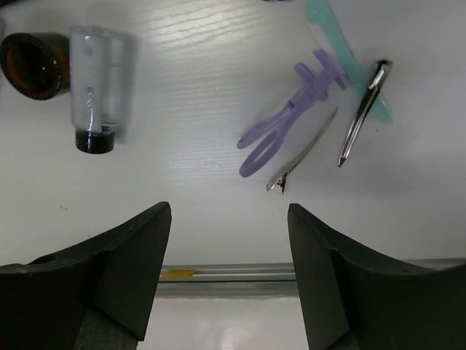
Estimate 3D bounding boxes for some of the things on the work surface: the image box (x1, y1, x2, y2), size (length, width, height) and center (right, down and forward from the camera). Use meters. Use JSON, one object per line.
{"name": "clear plastic bottle", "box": [70, 26, 126, 154], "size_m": [0.089, 0.031, 0.033], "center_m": [-0.100, -0.063, 0.220]}

